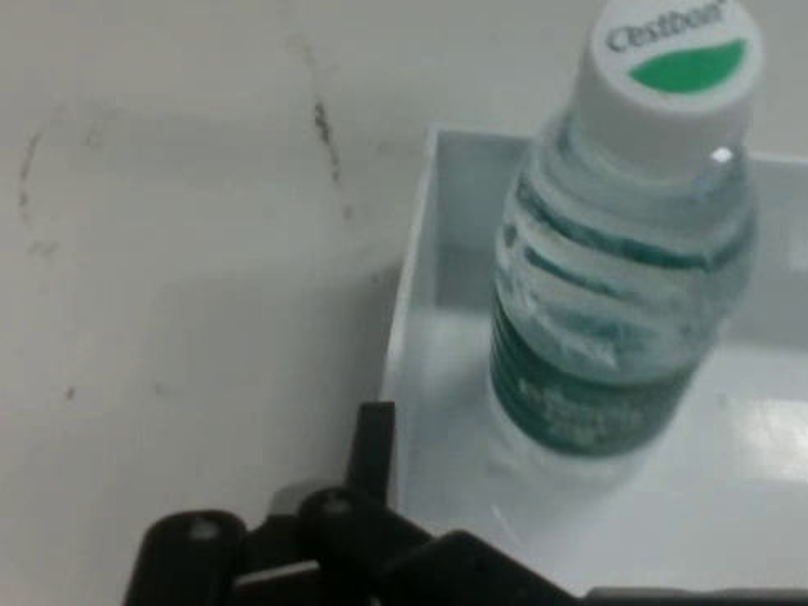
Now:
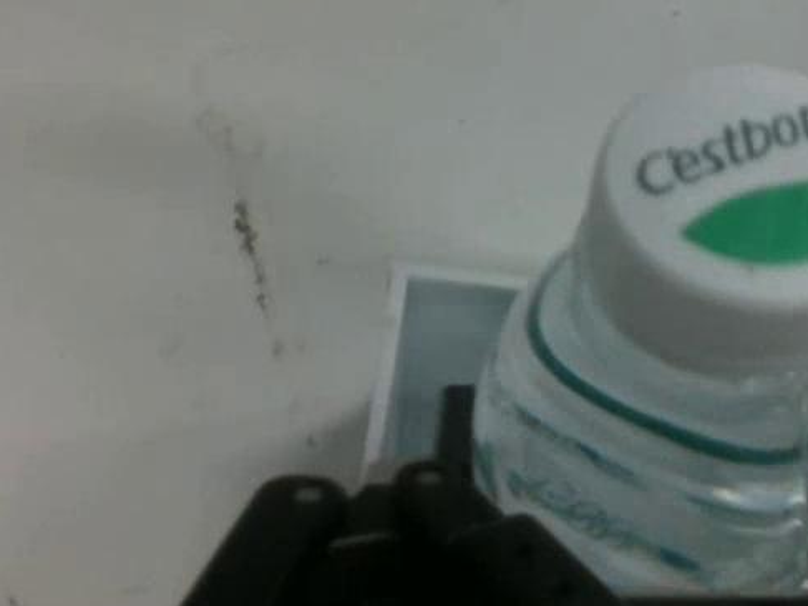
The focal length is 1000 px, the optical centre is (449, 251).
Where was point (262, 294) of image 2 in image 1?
[337, 172]
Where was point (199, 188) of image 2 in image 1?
[286, 93]
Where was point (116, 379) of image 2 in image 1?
[227, 234]
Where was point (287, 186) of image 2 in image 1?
[354, 91]
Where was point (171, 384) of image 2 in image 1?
[268, 237]
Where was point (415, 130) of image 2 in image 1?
[456, 46]
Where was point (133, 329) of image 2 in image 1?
[239, 198]
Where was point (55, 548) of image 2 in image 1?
[187, 351]
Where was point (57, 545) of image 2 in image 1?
[188, 348]
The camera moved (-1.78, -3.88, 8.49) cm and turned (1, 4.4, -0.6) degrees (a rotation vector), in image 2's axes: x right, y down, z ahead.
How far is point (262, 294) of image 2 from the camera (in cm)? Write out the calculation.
In image 1: (337, 172)
Lens distortion: small
Without the rotation = (337, 172) rotated by (-1, -4.4, 0.6) degrees = (259, 187)
Parallax in y = 187 − 294 = -107 px
Pixels from centre = 187 − 251 = -64 px
Depth = (focal length × move down − pixels from centre × move ahead) ÷ parallax = (1000 × (-3.88) − (-64) × 8.49) ÷ (-107) = (-3880 − (-543.36)) ÷ (-107) = -3336.64 ÷ (-107) = 31.2 cm
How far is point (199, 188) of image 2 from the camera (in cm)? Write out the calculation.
In image 1: (286, 93)
Lens distortion: small
Without the rotation = (286, 93) rotated by (-1, -4.4, 0.6) degrees = (208, 106)
Parallax in y = 106 − 188 = -82 px
Pixels from centre = 106 − 251 = -145 px
Depth = (focal length × move down − pixels from centre × move ahead) ÷ parallax = (1000 × (-3.88) − (-145) × 8.49) ÷ (-82) = (-3880 − (-1231.05)) ÷ (-82) = -2648.95 ÷ (-82) = 32.3 cm
